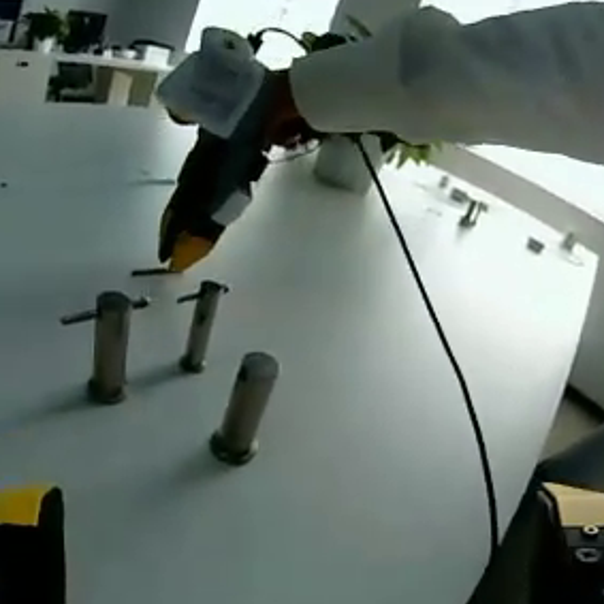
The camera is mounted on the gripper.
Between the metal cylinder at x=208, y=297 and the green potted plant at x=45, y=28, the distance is 334 cm.
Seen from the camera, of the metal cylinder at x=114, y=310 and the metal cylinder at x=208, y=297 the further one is the metal cylinder at x=208, y=297.
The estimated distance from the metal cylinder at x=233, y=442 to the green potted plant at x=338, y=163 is 75 cm.
